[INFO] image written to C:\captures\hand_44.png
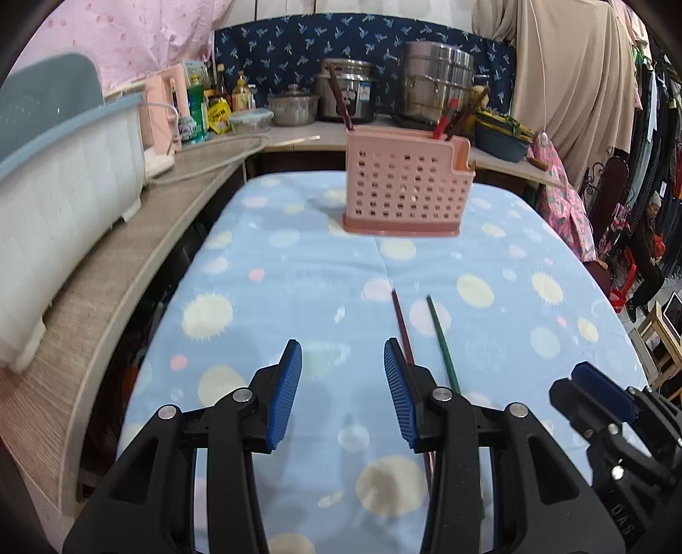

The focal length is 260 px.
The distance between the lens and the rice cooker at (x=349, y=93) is 0.768 metres.
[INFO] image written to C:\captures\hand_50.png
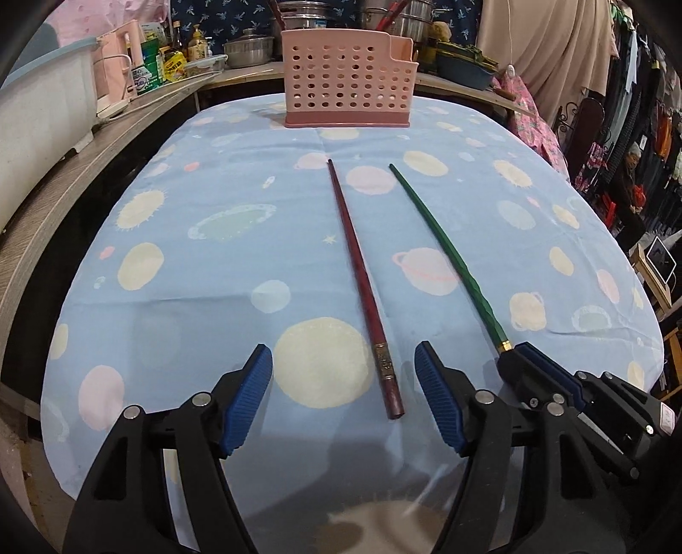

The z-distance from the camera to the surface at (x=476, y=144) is 0.325 metres.
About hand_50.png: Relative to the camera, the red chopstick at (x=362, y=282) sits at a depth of 0.162 metres.
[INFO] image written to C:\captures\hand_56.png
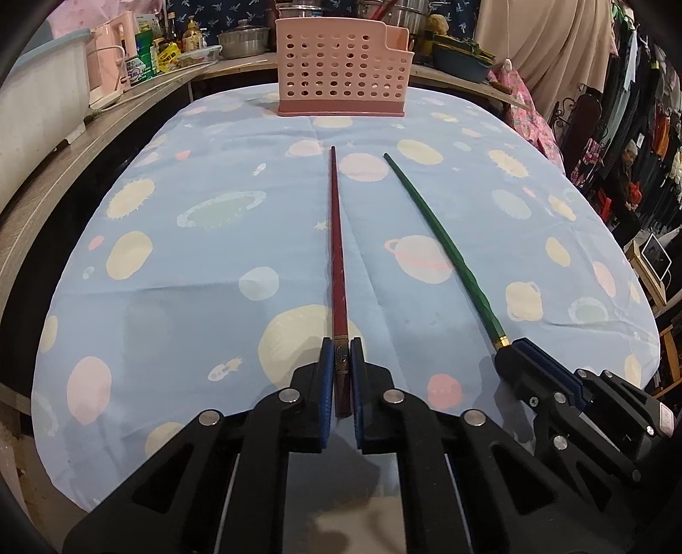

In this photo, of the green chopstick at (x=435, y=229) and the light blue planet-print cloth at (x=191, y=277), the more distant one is the green chopstick.
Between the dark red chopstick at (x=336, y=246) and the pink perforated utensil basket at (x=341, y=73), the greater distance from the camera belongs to the pink perforated utensil basket.
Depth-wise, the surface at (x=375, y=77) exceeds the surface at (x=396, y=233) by 0.099 metres.
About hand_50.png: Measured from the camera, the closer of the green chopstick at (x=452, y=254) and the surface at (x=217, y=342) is the surface at (x=217, y=342).
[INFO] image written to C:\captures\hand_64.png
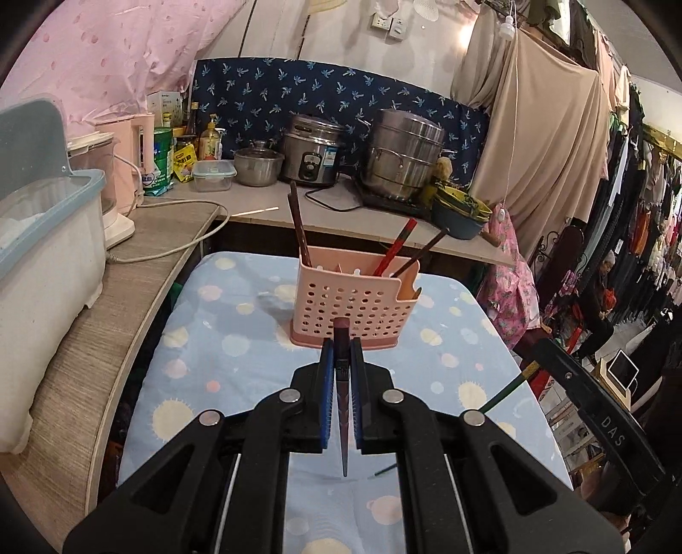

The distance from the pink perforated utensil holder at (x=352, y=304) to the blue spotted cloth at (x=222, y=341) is 0.210 metres.
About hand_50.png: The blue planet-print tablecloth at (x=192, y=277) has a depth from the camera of 0.161 metres.
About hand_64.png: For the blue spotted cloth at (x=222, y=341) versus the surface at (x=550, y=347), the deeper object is the blue spotted cloth at (x=222, y=341).
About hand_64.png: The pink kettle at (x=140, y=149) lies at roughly 0.447 metres from the camera.
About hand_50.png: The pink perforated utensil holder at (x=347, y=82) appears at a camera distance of 0.275 metres.
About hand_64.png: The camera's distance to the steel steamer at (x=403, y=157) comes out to 0.809 metres.
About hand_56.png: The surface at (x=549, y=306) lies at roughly 0.151 metres from the camera.
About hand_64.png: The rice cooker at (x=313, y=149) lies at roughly 0.851 metres from the camera.
